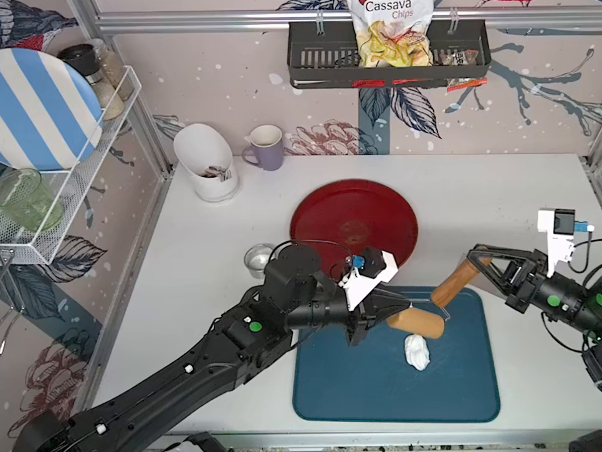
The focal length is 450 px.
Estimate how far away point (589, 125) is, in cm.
122.7
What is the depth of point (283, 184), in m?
1.196
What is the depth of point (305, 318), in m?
0.621
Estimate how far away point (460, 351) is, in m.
0.891
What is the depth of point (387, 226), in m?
1.106
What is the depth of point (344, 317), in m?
0.637
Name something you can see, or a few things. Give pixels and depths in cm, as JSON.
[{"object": "teal plastic tray", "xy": [432, 356], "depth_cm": 87.7}, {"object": "round red tray", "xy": [338, 220], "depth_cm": 111.2}]
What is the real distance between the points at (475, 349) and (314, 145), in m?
0.671
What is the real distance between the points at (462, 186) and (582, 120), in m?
0.376
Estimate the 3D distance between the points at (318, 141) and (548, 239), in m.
0.763
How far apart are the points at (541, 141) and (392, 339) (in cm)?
70.9
